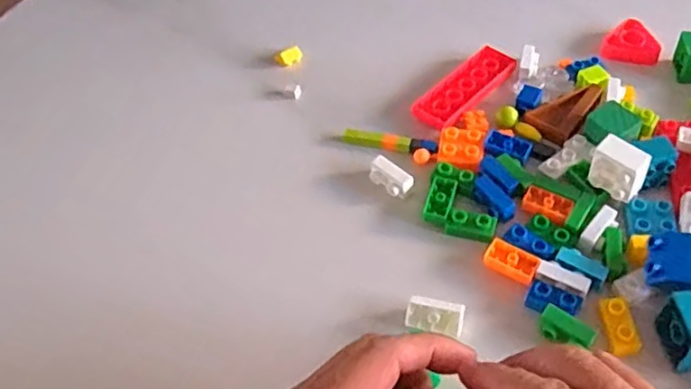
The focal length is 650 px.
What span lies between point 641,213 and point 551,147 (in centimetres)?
8.3

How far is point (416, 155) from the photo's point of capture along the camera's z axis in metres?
0.462

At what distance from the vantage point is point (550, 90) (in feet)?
1.622

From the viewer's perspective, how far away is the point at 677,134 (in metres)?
0.435

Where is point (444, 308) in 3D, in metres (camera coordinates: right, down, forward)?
(0.058, 0.064, 0.377)

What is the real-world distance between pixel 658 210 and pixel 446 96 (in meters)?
0.180

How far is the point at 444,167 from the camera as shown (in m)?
0.444

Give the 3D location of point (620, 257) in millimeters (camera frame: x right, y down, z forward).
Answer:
(170, 40, 384)

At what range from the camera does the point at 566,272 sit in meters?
0.382

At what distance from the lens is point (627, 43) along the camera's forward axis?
51.2 cm

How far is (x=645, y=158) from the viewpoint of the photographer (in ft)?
1.270

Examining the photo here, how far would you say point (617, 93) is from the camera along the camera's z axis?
0.471 meters

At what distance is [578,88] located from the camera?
48.4cm

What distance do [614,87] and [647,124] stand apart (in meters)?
0.048

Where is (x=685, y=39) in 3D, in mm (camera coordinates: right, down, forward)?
(277, -126, 482)

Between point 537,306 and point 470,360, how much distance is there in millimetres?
104

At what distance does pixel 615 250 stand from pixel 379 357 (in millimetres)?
188

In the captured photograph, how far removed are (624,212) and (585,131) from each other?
73 millimetres
